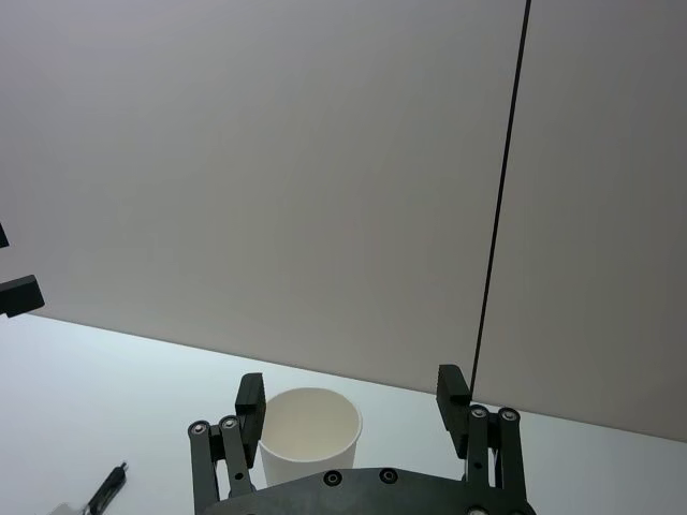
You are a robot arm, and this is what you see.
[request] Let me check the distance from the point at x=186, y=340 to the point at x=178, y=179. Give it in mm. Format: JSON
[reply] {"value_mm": 248}
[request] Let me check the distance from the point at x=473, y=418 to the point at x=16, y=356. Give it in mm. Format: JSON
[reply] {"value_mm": 693}
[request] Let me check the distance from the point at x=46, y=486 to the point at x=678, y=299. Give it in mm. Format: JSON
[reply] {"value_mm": 670}
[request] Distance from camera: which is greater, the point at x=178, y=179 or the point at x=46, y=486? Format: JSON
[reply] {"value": "point at x=178, y=179"}
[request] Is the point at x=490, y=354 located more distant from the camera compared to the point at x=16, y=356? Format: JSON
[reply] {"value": false}
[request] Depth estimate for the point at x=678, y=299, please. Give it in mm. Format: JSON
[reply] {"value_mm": 430}
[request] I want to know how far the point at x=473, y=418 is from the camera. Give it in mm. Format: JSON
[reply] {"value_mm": 135}
